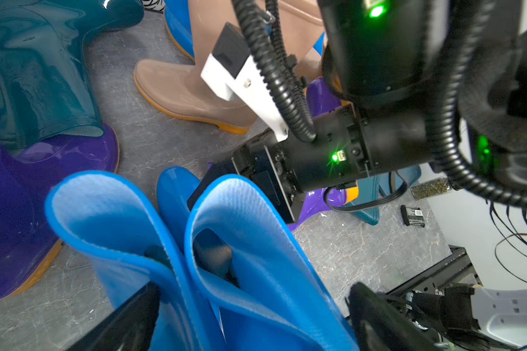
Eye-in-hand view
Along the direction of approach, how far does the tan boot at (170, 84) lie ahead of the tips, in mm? 329 mm
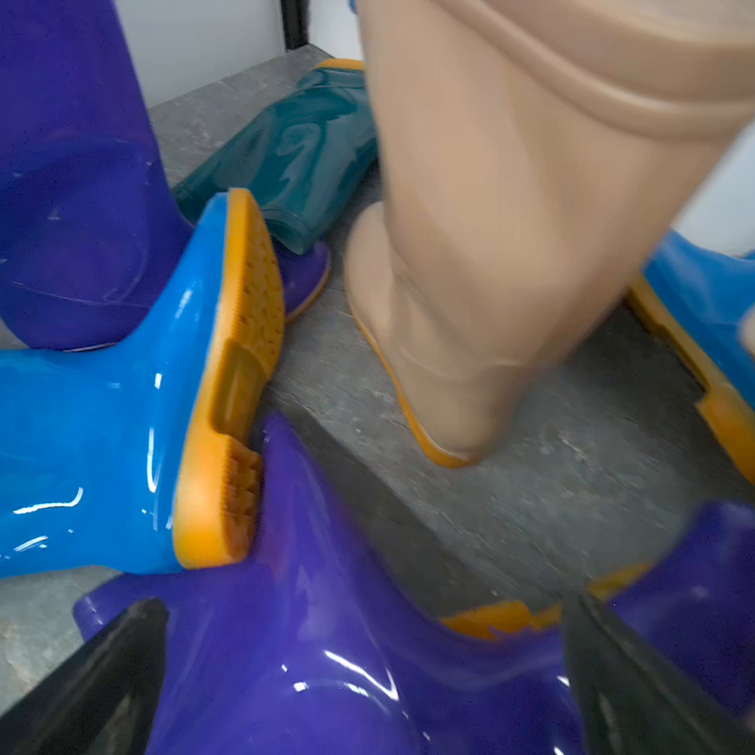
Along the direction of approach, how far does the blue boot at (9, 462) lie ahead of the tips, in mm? 147 mm
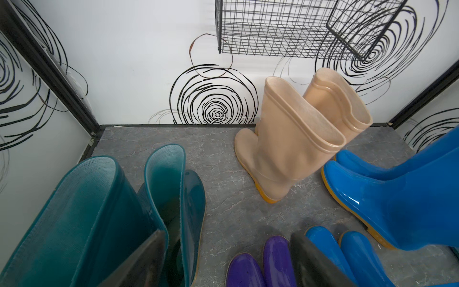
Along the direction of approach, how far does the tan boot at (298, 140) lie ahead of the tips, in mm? 173 mm
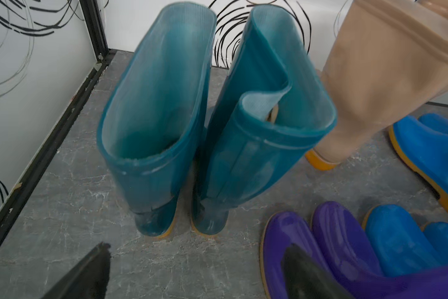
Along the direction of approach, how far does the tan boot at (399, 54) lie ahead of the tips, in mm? 215 mm
